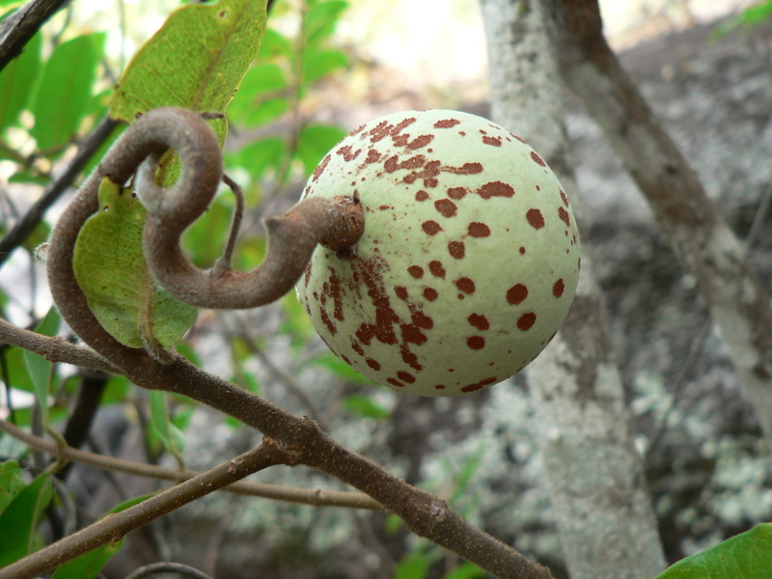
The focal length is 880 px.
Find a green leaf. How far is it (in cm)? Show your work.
Pixel: (125, 275)
Endpoints: (102, 180), (164, 346)
Size in pixels = √((164 − 102)² + (346 − 180)²) = 177 px
Real size ≈ 2.9 cm
Depth = focal length × real size / size in pixels = 880 × 2.9 / 177 = 14.4 cm
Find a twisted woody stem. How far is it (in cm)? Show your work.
Pixel: (181, 214)
Endpoints: (60, 220), (361, 232)
Size in pixels = √((361 − 60)² + (232 − 220)²) = 301 px
Real size ≈ 4.7 cm
Depth = focal length × real size / size in pixels = 880 × 4.7 / 301 = 13.7 cm
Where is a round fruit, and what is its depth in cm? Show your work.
Pixel: (442, 253)
Endpoints: (434, 394), (450, 112)
Size in pixels = √((450 − 434)² + (394 − 112)²) = 282 px
Real size ≈ 5.3 cm
Depth = focal length × real size / size in pixels = 880 × 5.3 / 282 = 16.5 cm
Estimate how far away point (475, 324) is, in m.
0.165
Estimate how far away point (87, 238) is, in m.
0.141
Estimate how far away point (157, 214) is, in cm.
13.3
